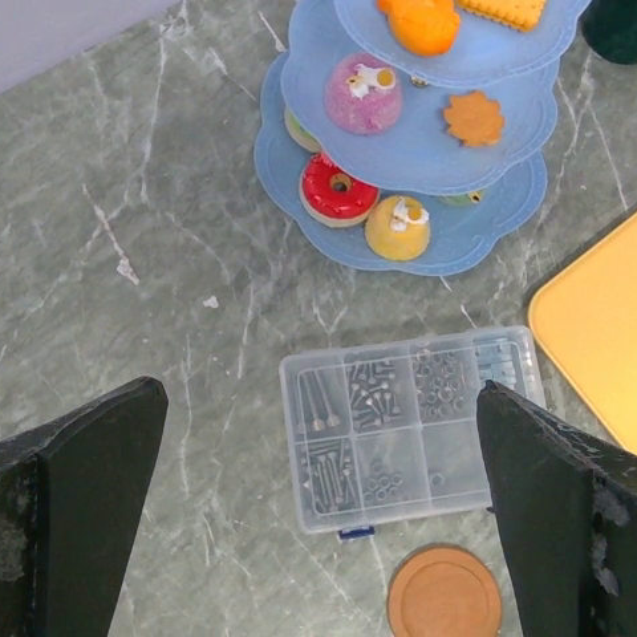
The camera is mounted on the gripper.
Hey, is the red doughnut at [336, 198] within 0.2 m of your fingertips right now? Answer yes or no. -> no
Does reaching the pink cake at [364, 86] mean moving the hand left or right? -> right
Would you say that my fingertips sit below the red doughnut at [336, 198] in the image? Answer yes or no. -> yes
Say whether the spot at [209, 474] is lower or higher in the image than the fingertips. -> lower
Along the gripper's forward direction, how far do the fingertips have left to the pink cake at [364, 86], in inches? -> 11.1 in
